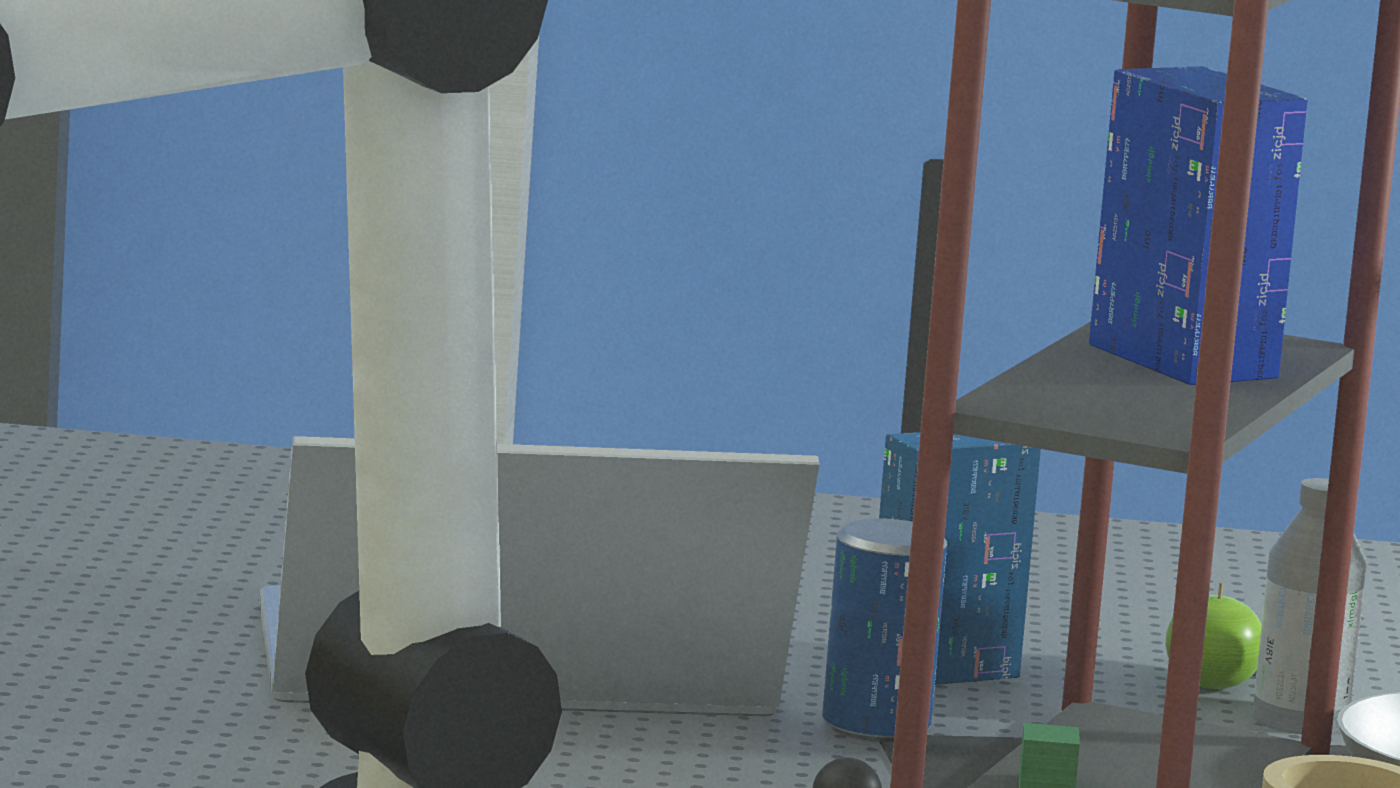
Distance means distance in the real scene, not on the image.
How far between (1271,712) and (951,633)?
8.01 inches

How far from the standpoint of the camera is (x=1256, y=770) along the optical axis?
9.261 feet

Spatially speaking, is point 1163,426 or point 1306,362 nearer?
point 1163,426

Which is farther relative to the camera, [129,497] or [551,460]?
[129,497]

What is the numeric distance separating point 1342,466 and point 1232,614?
0.198m

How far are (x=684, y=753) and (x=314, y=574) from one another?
0.791 feet

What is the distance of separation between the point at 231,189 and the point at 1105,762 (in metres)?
2.239

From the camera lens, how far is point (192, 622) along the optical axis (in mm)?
3003

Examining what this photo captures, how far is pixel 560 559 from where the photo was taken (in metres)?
2.811

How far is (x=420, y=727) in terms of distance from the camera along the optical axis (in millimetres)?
2514

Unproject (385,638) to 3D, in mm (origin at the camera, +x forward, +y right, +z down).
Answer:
(2538, -166, 129)

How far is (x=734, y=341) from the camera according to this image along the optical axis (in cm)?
519.7

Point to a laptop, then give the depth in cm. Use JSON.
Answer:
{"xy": [592, 570], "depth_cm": 281.8}

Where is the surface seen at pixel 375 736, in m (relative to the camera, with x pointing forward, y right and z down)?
(2.540, -0.172, 0.181)

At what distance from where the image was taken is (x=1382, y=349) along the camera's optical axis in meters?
5.578

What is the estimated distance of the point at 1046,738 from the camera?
274.9cm

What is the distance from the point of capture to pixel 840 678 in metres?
2.862

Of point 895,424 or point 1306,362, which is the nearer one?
point 1306,362

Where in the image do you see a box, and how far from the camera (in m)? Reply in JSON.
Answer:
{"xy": [1178, 217], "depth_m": 2.693}
